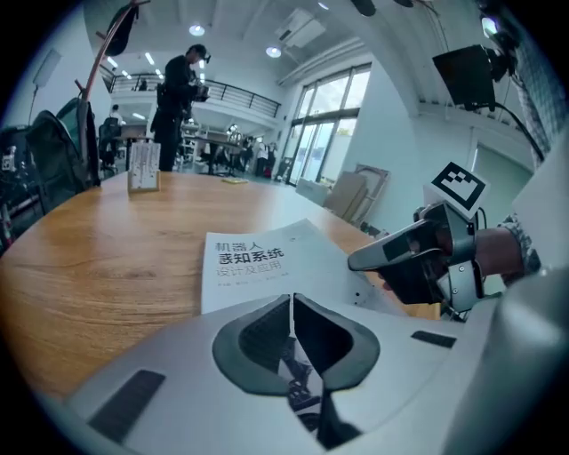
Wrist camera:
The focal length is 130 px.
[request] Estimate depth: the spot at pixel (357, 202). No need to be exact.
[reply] 233 centimeters
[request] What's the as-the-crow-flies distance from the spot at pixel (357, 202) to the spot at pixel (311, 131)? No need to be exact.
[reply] 303 centimeters
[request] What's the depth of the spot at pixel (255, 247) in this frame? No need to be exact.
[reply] 20 centimeters
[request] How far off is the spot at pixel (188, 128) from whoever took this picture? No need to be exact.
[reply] 380 centimeters
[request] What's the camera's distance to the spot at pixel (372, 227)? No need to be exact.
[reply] 225 centimeters
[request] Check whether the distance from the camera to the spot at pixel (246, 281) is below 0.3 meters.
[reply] yes
